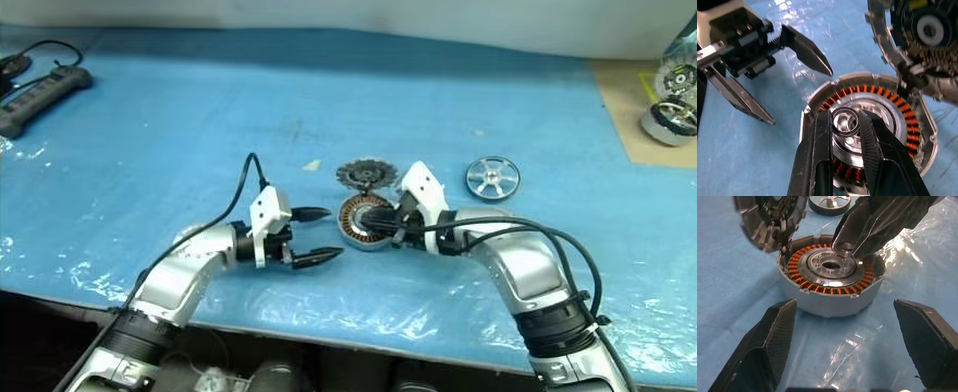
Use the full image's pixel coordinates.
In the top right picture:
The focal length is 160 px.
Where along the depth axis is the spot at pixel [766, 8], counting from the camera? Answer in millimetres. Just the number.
337
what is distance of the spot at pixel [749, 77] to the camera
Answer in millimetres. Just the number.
173
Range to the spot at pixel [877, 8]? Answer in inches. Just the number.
4.0
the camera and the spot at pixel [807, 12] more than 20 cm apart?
yep
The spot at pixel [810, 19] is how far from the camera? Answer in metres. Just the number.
0.279
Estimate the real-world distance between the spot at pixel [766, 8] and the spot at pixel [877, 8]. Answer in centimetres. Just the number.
31.1
